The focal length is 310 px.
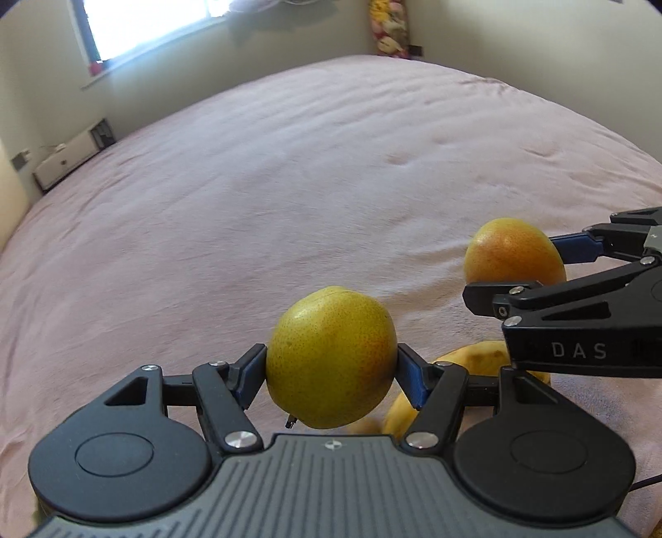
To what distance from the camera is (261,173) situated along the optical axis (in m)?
0.505

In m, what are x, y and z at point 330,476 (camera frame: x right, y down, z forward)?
(0.000, 0.039, 0.052)

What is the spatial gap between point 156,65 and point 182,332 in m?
2.053

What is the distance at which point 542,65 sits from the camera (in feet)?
3.504

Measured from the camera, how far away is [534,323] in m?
0.085

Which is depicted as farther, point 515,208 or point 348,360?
point 515,208

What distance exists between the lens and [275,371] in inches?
4.79

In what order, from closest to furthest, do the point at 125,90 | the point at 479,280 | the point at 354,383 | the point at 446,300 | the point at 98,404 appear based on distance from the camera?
the point at 98,404, the point at 354,383, the point at 479,280, the point at 446,300, the point at 125,90

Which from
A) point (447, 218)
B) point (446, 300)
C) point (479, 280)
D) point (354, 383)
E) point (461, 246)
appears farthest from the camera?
point (447, 218)

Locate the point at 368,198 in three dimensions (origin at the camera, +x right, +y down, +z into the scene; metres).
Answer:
(0.046, -0.103, 0.396)

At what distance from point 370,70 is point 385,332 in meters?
1.146

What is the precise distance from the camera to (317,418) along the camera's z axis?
119mm

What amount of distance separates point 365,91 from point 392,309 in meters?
0.723

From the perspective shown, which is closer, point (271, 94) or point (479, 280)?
point (479, 280)

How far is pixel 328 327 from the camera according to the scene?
118 mm

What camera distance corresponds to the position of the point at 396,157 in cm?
46.1

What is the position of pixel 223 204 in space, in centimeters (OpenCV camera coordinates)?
(-17.3, -11.6, 46.1)

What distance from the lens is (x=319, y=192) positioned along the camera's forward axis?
427 millimetres

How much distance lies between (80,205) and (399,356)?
98.1cm

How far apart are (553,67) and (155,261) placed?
1881mm

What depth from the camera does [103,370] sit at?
28.3 cm

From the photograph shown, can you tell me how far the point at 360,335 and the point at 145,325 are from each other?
0.313 metres

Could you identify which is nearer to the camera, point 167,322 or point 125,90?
point 167,322
